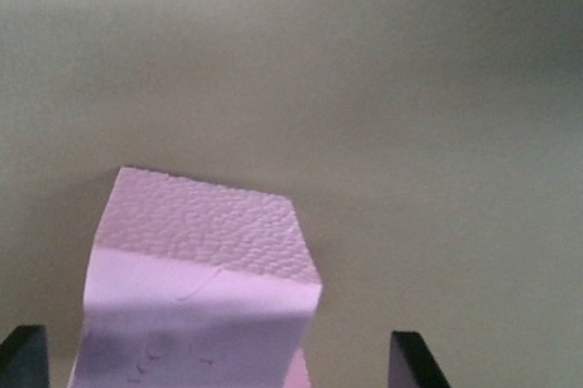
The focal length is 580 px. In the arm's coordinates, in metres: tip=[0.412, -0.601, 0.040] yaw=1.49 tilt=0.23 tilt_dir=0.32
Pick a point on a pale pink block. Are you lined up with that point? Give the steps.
Pale pink block: at (200, 322)
Where the gripper would land: (219, 360)
Offset right in the image ≈ -0.005 m
Offset up in the image ≈ 0.022 m
Image right, in the arm's axes = (cos(yaw), sin(yaw)) = (cos(1.49), sin(1.49)) = (0.081, 0.997)
Image up, in the arm's axes = (-sin(yaw), cos(yaw)) = (-0.997, 0.081)
Move = offset right * image right + offset up * image up = -0.005 * (0.081, 0.997) + 0.022 * (-0.997, 0.081) = (-0.022, -0.003) m
Target = tip + move = (0.412, -0.601) + (-0.022, -0.003) = (0.390, -0.604) m
Distance to move = sqrt((-0.022)^2 + (-0.003)^2) = 0.022 m
Lined up (within 0.02 m)? 0.022 >= 0.02, so no
